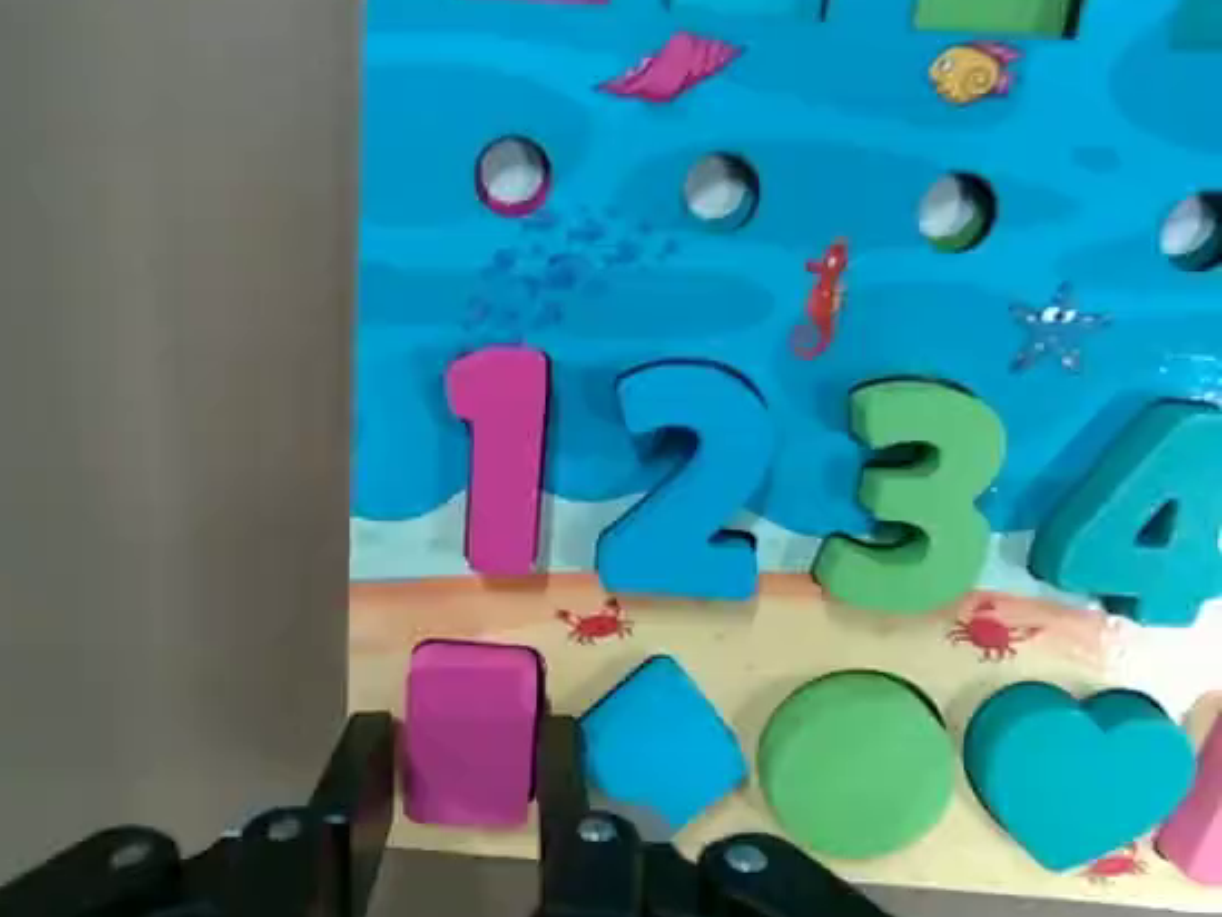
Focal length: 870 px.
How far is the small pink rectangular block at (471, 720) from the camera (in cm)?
15.4
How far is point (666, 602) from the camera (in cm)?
14.6
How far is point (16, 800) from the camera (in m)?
0.17
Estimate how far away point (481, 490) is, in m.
0.14
